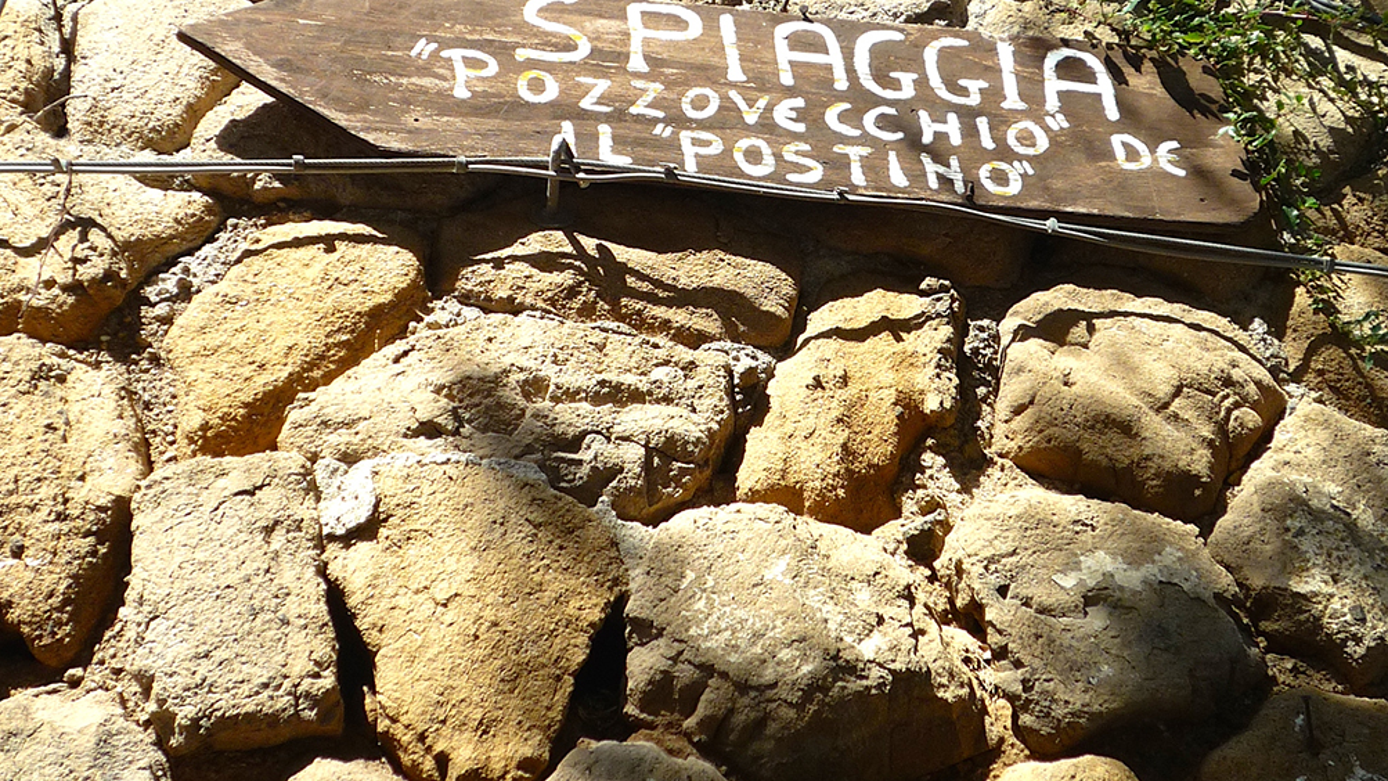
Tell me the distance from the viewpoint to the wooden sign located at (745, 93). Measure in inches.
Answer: About 64.8 in from the camera.
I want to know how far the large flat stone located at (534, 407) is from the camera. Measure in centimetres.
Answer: Its depth is about 149.7 cm.
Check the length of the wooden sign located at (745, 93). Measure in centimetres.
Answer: My estimate is 96.6 cm.
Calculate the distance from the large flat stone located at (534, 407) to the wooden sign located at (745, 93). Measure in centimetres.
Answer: 35.9 cm
